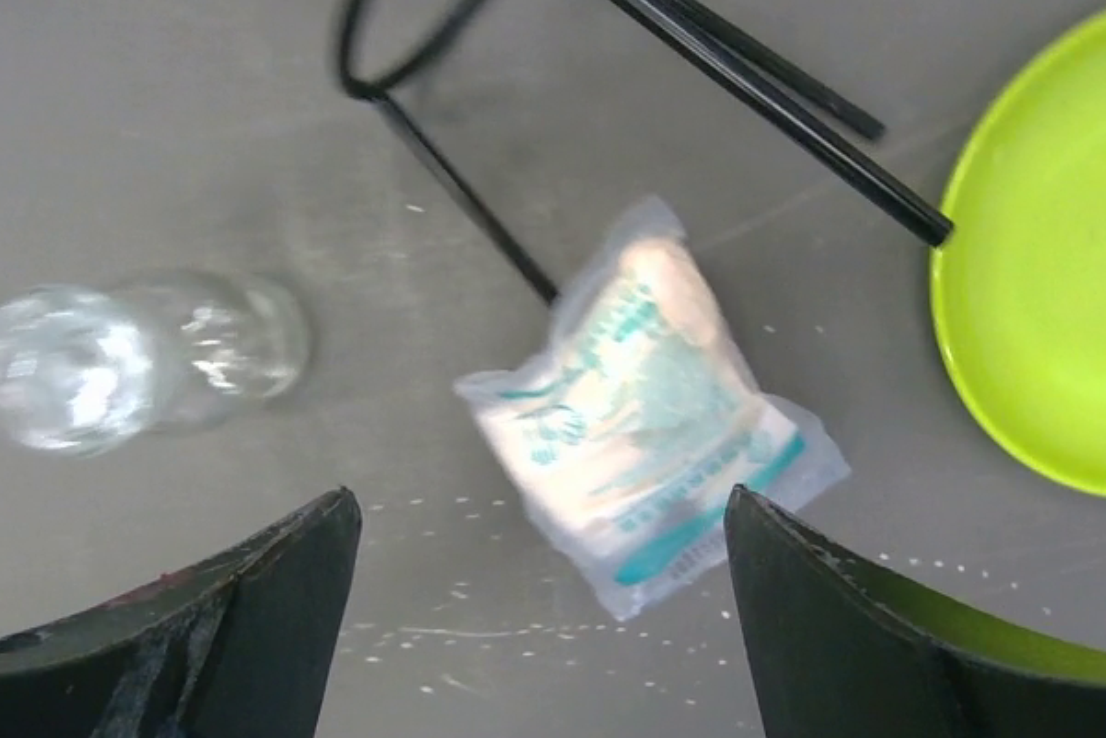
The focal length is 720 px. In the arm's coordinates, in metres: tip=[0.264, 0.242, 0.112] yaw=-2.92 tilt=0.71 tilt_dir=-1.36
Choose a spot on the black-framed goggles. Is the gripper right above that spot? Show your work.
Black-framed goggles: pixel (413, 28)
Going straight down, the gripper lands at: (542, 446)
Gap right in the image ≈ -0.041 m
Gap up in the image ≈ 0.125 m
Image right, in the arm's axes = (cos(yaw), sin(yaw)) = (cos(-2.92), sin(-2.92)) = (-0.976, -0.220)
Image up, in the arm's axes = (-sin(yaw), cos(yaw)) = (0.220, -0.976)
Move = gap right × image right + gap up × image up = -0.041 × (-0.976, -0.220) + 0.125 × (0.220, -0.976) = (0.068, -0.113) m
Target = tip + move = (0.264, 0.242) + (0.068, -0.113) = (0.332, 0.129) m
Distance to move = √(0.068² + (-0.113)²) = 0.132 m
Lined up (within 0.02 m)? 0.132 ≥ 0.02, so no
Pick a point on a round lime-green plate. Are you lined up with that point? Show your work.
Round lime-green plate: pixel (1057, 276)
Going straight down, the gripper lands at: (542, 446)
Gap right in the image ≈ 0.163 m
Gap up in the image ≈ 0.051 m
Image right, in the arm's axes = (cos(yaw), sin(yaw)) = (cos(-2.92), sin(-2.92)) = (-0.976, -0.220)
Image up, in the arm's axes = (-sin(yaw), cos(yaw)) = (0.220, -0.976)
Move = gap right × image right + gap up × image up = 0.163 × (-0.976, -0.220) + 0.051 × (0.220, -0.976) = (-0.148, -0.086) m
Target = tip + move = (0.264, 0.242) + (-0.148, -0.086) = (0.116, 0.156) m
Distance to move = √((-0.148)² + (-0.086)²) = 0.171 m
Lined up (within 0.02 m)? 0.171 ≥ 0.02, so no
